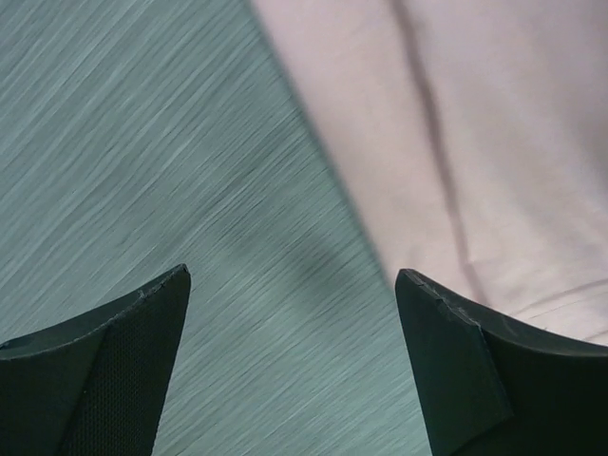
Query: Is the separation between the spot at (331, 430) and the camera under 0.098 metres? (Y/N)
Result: N
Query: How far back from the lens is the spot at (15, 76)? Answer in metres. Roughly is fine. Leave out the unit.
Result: 0.19
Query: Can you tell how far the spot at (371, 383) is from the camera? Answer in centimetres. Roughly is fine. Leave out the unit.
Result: 22
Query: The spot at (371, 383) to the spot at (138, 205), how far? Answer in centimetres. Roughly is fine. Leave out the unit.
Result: 17
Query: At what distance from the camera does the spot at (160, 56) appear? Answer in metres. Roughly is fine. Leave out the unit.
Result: 0.19
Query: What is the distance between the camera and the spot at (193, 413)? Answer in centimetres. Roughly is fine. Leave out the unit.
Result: 22
